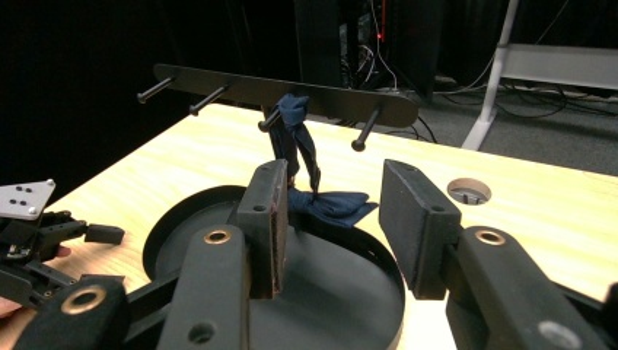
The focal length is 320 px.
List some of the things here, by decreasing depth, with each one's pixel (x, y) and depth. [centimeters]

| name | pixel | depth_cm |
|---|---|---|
| black round tray | [343, 288] | 30.6 |
| black hook rack | [162, 85] | 28.4 |
| dark blue cloth | [289, 134] | 25.7 |
| black hook rack | [359, 145] | 18.5 |

